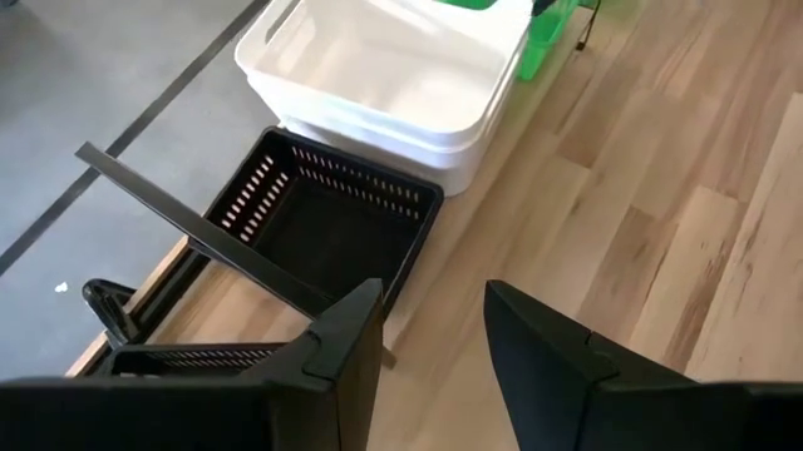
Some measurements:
The distance from the fingertips to the white baskets near [390, 75] is 35.2 centimeters.
From the end effector fingertips to the black basket near [315, 232] it is 27.0 centimeters.
